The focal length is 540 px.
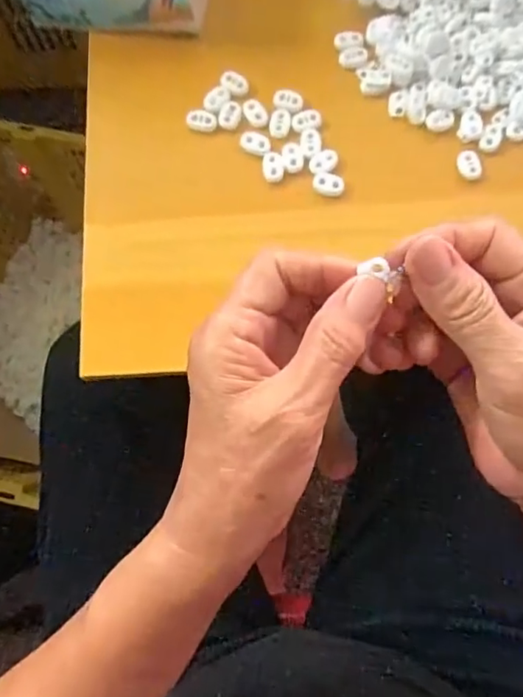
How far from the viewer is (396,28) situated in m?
0.41

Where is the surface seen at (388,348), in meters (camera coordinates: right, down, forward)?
(0.054, 0.000, 0.228)

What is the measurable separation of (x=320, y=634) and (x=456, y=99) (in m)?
0.40

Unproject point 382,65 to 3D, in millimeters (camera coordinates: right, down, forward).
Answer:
(92, -214, 409)

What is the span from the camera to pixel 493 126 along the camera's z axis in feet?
1.31

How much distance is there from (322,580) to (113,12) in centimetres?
45.0

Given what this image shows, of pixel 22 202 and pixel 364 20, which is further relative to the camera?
pixel 22 202

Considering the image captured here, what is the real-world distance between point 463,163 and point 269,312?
10.05 inches

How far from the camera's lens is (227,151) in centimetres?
39.4

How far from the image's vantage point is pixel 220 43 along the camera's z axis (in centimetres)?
42.1

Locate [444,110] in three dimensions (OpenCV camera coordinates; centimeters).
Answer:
(13.6, -17.7, 40.1)

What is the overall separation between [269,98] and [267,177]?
0.07 m

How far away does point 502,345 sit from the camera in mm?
197

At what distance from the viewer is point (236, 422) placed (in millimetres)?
202

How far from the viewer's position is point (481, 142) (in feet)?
1.30

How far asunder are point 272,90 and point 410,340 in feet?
0.88

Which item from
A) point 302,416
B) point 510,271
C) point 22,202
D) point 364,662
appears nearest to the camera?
point 302,416

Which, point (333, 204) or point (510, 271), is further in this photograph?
point (333, 204)

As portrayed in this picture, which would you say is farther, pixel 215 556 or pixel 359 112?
pixel 359 112

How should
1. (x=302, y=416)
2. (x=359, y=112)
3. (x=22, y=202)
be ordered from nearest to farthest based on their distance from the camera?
(x=302, y=416) → (x=359, y=112) → (x=22, y=202)

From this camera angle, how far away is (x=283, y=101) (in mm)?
405

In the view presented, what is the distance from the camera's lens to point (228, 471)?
20.1 centimetres

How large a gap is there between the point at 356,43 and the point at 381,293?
0.970ft
